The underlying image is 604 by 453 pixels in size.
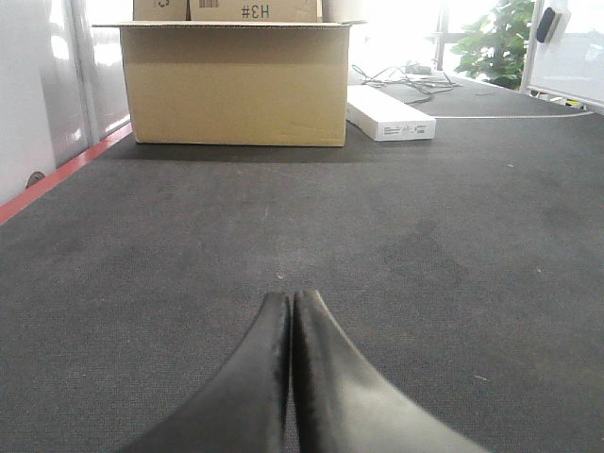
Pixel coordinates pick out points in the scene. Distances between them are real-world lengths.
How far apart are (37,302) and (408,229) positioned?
16.60 inches

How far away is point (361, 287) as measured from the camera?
466 mm

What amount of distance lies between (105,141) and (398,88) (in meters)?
1.20

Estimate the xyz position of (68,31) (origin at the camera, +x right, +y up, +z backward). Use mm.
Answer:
(-458, 357, -959)

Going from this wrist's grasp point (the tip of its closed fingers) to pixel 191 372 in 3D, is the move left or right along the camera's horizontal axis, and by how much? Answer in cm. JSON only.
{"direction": "left", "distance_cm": 7.7}

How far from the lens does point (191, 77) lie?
936 mm

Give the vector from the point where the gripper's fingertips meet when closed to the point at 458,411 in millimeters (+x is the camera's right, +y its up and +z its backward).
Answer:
(113, -110, -201)

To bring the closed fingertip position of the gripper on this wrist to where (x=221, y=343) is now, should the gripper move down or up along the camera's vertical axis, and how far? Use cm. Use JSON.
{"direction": "down", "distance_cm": 8.3}

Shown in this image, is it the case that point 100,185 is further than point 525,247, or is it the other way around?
point 100,185

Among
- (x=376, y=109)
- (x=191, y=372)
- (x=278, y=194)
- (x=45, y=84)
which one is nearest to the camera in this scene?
(x=191, y=372)

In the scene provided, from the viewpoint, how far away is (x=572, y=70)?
1.48 metres

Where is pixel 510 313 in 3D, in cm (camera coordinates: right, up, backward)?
(19.8, -9.8, -42.6)

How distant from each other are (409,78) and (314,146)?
1253 millimetres

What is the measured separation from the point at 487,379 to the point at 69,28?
3.241 feet

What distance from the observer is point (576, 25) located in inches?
57.26

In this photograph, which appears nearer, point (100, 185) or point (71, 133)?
point (100, 185)

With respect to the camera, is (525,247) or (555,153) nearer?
(525,247)

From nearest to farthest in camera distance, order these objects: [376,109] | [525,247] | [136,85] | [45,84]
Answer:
[525,247] → [45,84] → [136,85] → [376,109]

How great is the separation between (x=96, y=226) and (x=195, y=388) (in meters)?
0.34

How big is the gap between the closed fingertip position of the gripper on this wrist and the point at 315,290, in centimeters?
35.1

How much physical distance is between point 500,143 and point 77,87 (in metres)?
0.92

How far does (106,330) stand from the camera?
399 mm

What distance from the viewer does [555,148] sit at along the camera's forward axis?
3.218ft

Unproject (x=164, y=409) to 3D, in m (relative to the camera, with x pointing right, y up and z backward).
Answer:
(-0.087, -0.139, -0.321)

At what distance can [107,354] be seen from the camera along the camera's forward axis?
0.37 m

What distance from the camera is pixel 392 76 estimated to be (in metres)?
2.19

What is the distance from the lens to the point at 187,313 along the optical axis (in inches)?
16.63
